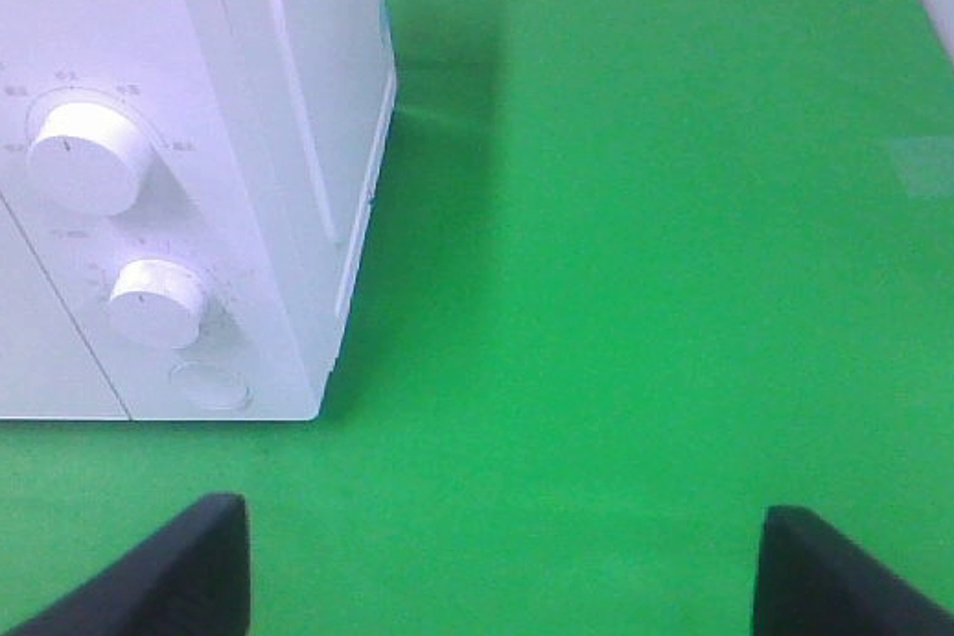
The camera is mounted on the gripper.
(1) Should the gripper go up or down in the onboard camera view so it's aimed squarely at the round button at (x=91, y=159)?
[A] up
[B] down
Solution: [A]
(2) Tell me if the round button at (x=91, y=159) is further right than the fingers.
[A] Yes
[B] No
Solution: [B]
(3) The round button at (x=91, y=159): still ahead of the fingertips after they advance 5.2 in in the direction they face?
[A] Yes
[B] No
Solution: [A]
